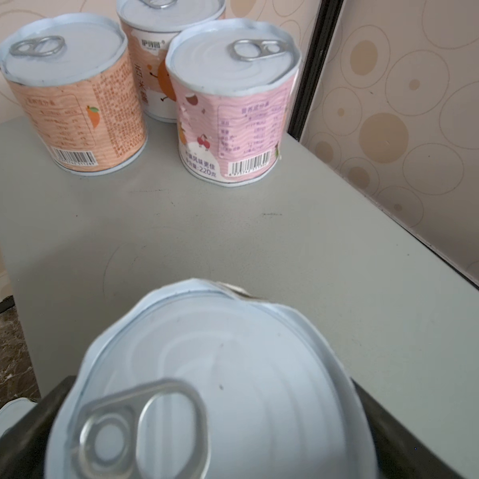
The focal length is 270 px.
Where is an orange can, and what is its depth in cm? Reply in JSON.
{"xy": [72, 95], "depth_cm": 14.5}
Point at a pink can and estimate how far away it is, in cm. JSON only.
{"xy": [230, 104], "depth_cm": 13.6}
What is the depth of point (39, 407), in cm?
7.7
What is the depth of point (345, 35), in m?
0.546
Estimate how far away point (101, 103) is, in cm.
15.6
